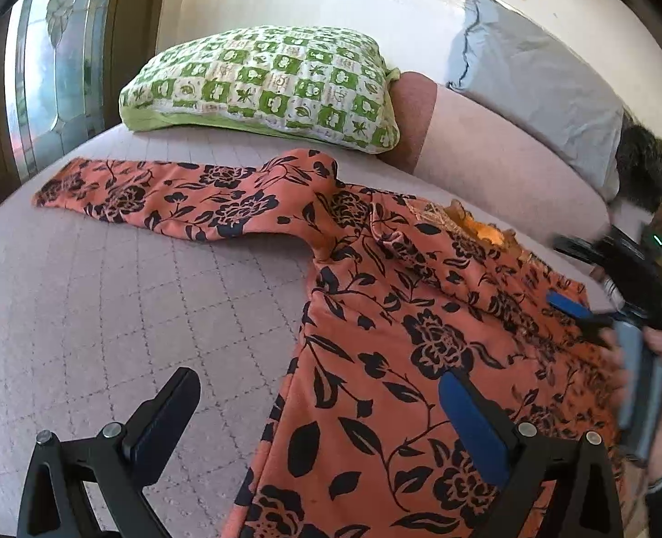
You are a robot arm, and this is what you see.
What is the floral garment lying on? It's lying on a bed with a quilted cover.
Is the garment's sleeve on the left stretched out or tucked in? Stretched out
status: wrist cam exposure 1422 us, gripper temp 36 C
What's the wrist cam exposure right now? 1422 us
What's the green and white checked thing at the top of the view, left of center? It's a pillow.
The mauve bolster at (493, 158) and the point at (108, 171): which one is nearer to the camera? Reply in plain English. The point at (108, 171) is the nearer one.
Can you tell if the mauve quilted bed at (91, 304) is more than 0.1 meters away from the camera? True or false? True
